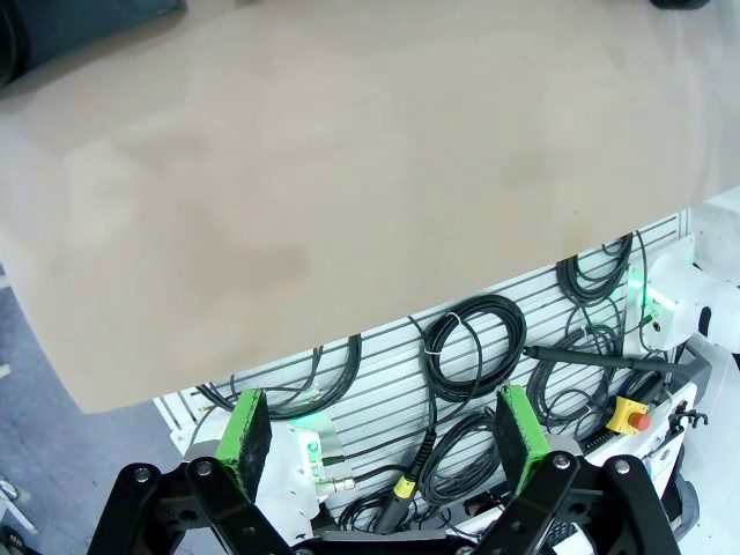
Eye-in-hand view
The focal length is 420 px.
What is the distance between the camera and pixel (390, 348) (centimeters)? approx. 60.4 centimeters
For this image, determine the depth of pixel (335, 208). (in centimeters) approx. 36.7 centimeters
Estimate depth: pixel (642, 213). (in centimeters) approx. 46.5 centimeters
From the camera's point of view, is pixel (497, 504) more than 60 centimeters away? yes
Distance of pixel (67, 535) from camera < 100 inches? yes
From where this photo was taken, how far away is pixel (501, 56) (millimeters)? approx. 352 millimeters
